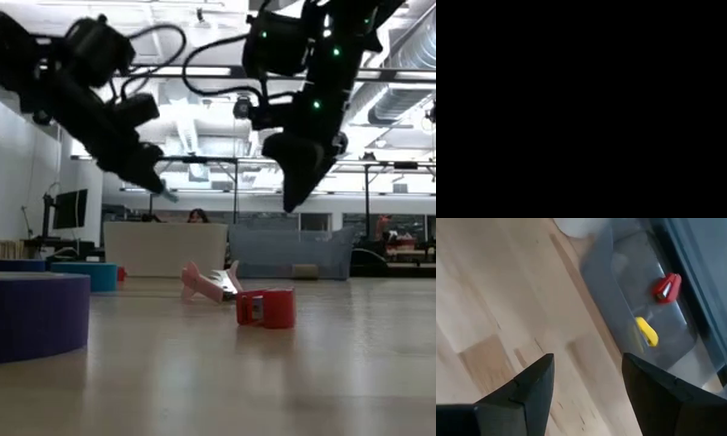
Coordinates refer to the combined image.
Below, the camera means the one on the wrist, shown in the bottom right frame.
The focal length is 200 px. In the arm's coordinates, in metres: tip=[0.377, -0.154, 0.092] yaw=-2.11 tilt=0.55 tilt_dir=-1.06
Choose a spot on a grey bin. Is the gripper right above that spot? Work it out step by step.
Grey bin: at (641, 308)
Where the gripper would land: (553, 355)
Error right in the picture ≈ 0.111 m
Error up in the picture ≈ 0.057 m
Picture right, in the arm's axes = (cos(yaw), sin(yaw)) = (cos(-2.11), sin(-2.11)) = (-0.513, -0.858)
Picture up, in the arm's axes = (-sin(yaw), cos(yaw)) = (0.858, -0.513)
Move = error right · picture right + error up · picture up = 0.111 · (-0.513, -0.858) + 0.057 · (0.858, -0.513) = (-0.008, -0.124) m
Goal = tip + move = (0.377, -0.154) + (-0.008, -0.124) = (0.369, -0.278) m
Length of the move = √((-0.008)² + (-0.124)²) = 0.124 m
Lined up (within 0.02 m)? 0.124 ≥ 0.02, so no
